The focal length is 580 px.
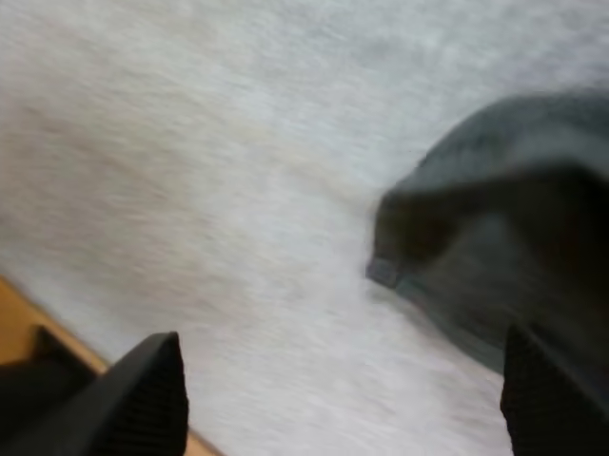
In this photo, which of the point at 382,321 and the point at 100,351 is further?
the point at 100,351

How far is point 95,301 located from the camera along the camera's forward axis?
34.1 centimetres

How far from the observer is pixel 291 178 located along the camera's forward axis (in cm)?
27.0

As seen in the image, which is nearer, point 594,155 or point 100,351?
point 594,155

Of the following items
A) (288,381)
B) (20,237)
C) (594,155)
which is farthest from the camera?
(20,237)

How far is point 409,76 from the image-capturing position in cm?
23.8

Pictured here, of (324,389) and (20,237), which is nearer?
(324,389)

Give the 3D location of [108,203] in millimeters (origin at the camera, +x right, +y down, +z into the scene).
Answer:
(-117, -19, 334)

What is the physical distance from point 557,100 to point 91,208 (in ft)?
0.833

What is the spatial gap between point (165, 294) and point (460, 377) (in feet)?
0.531

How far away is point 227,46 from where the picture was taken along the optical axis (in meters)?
0.286

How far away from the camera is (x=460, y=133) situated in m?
0.228

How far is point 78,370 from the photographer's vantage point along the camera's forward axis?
34.9 centimetres

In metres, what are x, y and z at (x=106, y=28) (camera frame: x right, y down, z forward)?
(-0.114, -0.116, 0.326)

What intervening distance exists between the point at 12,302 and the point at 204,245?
0.165 metres

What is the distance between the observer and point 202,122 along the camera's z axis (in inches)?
11.67

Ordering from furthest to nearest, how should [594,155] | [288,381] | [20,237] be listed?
[20,237] → [288,381] → [594,155]

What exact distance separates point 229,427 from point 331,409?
0.061m

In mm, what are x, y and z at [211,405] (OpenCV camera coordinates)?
(-51, 86, 298)

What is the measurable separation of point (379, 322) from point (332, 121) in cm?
9.1

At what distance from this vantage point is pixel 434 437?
0.239 m

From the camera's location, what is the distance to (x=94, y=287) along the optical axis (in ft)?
1.119

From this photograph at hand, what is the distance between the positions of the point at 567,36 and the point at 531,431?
160 mm
